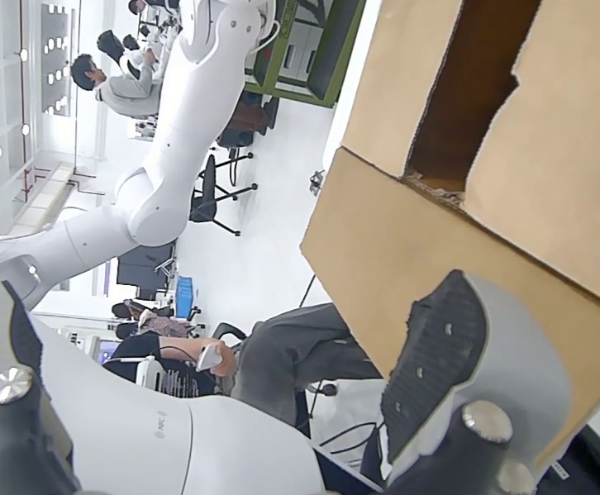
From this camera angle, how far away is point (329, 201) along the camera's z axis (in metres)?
0.408

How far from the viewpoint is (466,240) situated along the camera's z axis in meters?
0.242

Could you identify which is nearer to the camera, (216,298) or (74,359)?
(74,359)

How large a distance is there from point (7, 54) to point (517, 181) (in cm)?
715.0

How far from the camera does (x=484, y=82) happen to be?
16.62 inches

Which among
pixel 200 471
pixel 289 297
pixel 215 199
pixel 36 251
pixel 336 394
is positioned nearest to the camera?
pixel 200 471

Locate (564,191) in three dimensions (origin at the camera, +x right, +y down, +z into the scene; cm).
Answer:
(11.6, -2.5, 19.0)

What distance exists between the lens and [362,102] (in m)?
0.373

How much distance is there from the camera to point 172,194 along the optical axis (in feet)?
1.639

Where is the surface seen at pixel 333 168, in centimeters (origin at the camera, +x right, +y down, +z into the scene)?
(3.2, -8.1, 41.6)

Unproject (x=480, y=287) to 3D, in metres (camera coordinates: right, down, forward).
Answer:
(0.039, 0.009, 0.092)

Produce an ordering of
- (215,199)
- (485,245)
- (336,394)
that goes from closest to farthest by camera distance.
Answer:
(485,245) < (336,394) < (215,199)

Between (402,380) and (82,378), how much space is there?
0.457 m

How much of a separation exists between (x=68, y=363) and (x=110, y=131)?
6.405 metres

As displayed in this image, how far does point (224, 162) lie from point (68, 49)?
4.064 metres

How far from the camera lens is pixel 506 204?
21.8cm

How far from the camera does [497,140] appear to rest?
0.744ft

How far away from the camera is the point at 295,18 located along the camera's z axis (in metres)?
1.931

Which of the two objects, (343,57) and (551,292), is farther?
(343,57)

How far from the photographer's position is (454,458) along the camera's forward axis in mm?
69

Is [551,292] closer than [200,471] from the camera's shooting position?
Yes

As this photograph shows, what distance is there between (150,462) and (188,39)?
1.573ft

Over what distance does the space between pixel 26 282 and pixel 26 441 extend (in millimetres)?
594
